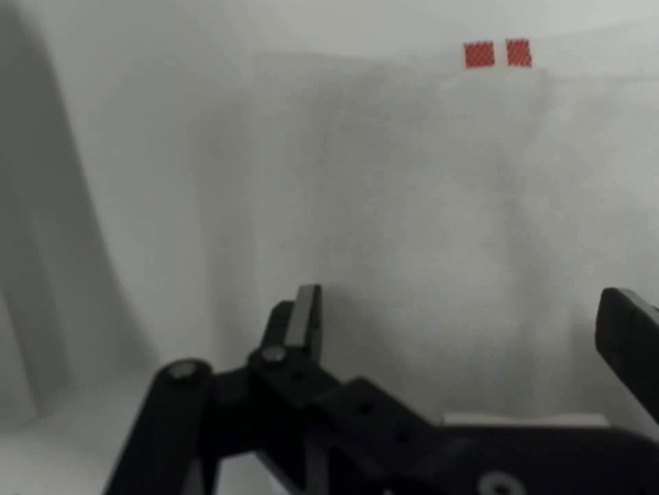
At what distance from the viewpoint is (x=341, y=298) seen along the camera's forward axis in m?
0.174

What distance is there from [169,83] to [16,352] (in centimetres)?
10.3

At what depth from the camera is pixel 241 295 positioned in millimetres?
186

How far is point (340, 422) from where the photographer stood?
0.088m

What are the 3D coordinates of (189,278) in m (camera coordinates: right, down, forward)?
(-0.050, 0.011, 0.184)

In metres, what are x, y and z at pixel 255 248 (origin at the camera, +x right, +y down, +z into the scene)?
(-0.027, 0.000, 0.185)

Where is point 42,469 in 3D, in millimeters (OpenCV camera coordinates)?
(-100, 78, 185)

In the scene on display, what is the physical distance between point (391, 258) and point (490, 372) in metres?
0.052

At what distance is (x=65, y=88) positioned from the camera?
0.592 feet

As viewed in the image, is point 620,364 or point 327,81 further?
point 327,81

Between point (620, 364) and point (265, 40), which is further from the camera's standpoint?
point (265, 40)

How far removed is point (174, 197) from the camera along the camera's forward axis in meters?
0.183

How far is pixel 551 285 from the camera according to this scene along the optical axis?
17.2 centimetres

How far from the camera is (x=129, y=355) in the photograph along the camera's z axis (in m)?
0.185

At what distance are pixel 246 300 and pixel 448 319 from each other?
0.073 metres

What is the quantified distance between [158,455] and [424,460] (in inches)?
1.72

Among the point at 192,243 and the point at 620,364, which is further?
the point at 192,243

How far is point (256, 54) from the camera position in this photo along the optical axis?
18.2 cm

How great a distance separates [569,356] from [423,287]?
2.22 inches

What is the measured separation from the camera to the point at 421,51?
0.184 metres
